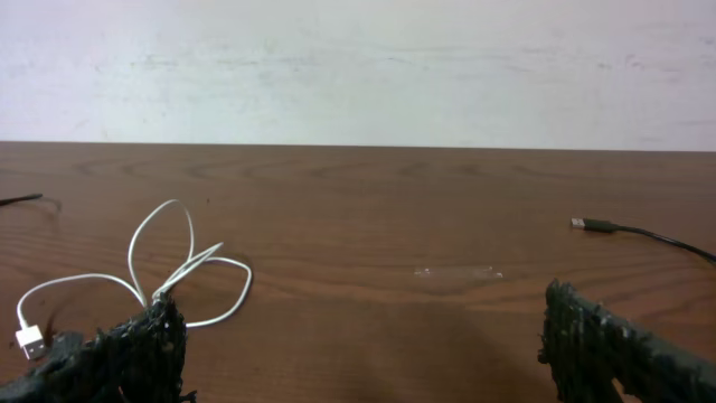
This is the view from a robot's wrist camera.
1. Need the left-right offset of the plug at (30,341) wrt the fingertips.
Left: 25.2 centimetres
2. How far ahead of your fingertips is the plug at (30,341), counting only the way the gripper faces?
13.4 centimetres
